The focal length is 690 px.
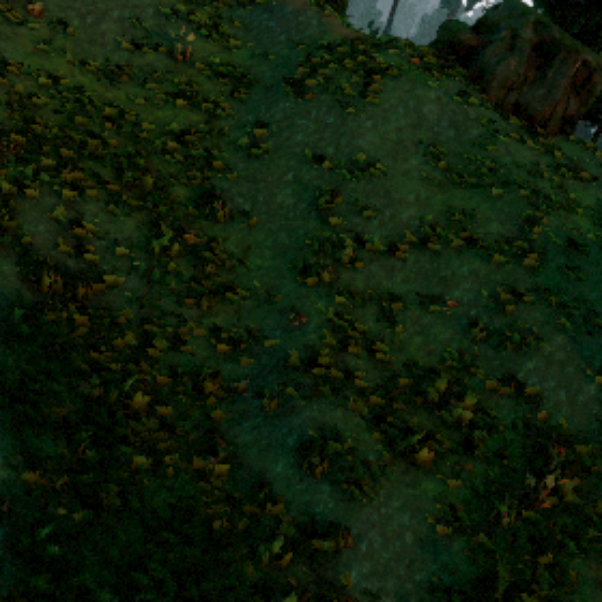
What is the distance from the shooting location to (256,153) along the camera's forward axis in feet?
49.1

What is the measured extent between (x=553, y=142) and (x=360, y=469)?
1136cm

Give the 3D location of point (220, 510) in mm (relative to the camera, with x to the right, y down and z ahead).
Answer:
(-1125, 2893, 9213)

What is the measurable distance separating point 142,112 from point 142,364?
266 inches

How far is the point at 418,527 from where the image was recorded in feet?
33.6

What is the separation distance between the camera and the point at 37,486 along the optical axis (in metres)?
8.05

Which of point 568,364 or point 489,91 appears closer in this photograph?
point 568,364

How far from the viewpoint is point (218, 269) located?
518 inches

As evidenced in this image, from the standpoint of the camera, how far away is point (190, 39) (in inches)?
638

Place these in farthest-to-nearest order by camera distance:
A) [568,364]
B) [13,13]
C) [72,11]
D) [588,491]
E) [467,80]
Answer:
[467,80], [72,11], [13,13], [568,364], [588,491]

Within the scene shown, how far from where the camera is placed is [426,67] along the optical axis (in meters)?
17.8

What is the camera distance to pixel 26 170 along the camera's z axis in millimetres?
12348

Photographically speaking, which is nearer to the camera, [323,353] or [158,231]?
[323,353]

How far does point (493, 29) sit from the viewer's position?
19.7 meters

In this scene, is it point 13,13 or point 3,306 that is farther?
point 13,13

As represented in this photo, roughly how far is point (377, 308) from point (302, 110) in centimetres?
542

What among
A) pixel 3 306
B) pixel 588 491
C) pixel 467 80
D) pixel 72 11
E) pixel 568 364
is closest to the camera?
pixel 3 306

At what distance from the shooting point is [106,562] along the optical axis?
26.0ft

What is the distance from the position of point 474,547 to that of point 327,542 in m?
2.37

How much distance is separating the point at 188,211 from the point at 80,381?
506cm

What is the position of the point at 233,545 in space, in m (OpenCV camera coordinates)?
(-0.91, 3.24, 8.86)

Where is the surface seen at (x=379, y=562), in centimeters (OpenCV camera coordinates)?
(108, 370, 960)

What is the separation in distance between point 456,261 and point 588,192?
4821 mm
